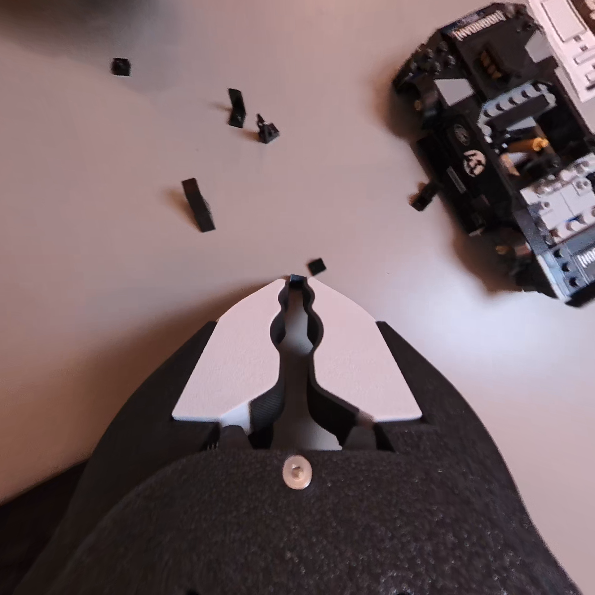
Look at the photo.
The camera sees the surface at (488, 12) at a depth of 131 mm.
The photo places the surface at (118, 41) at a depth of 155 mm.
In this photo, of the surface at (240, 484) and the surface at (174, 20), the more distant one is the surface at (174, 20).
